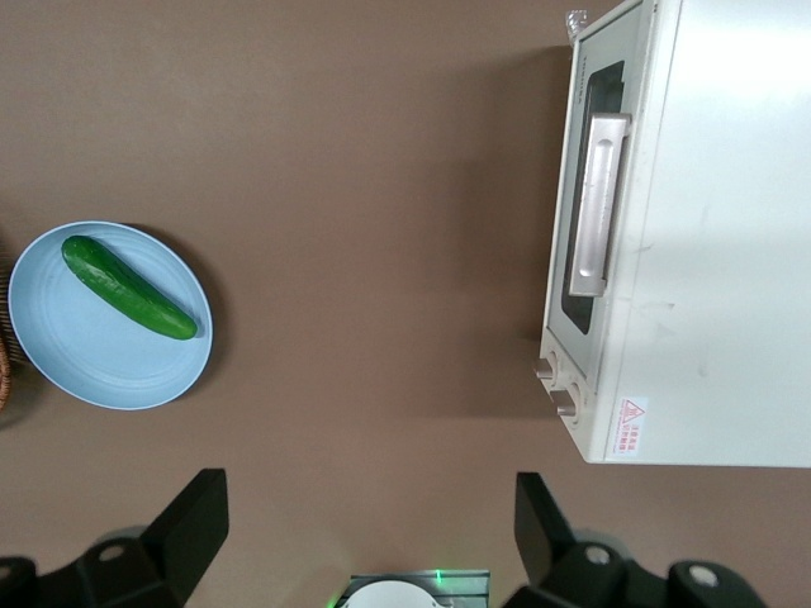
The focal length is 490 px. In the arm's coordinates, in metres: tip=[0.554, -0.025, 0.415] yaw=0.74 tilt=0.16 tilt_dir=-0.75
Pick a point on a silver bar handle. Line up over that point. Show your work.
Silver bar handle: pixel (610, 129)
Going straight down, the gripper lands at: (398, 247)
Offset right in the picture: about 0.153 m
Offset up in the picture: about 0.114 m
Picture right, in the arm's axes = (cos(yaw), sin(yaw)) = (cos(0.74), sin(0.74)) = (0.738, 0.674)
Picture up, in the arm's axes = (-sin(yaw), cos(yaw)) = (-0.674, 0.738)
Move = offset right * picture right + offset up * picture up = 0.153 * (0.738, 0.674) + 0.114 * (-0.674, 0.738) = (0.036, 0.187) m
Target = tip + move = (0.554, -0.025) + (0.036, 0.187) = (0.590, 0.162) m
Length of the move = sqrt(0.036^2 + 0.187^2) = 0.190 m
Already lined up (within 0.02 m)? 0.190 >= 0.02, so no
